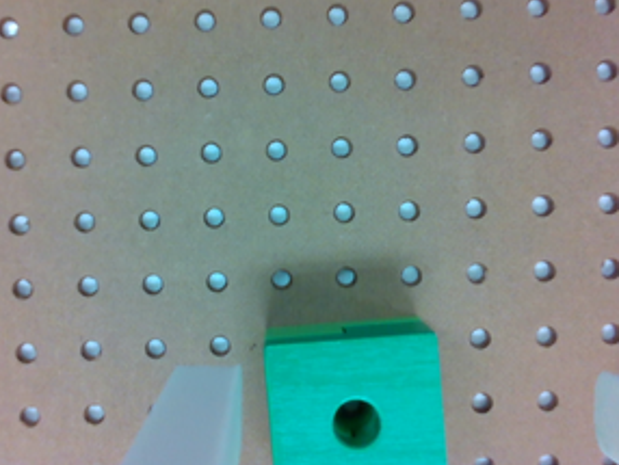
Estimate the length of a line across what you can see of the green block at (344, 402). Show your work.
True span ≈ 5.8 cm
Edge pixels: (268, 408), (441, 395)
Span in the image = √((441 - 268)² + (408 - 395)²) = 173 px
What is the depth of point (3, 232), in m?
0.260
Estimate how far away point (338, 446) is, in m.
0.225
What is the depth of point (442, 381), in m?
0.259
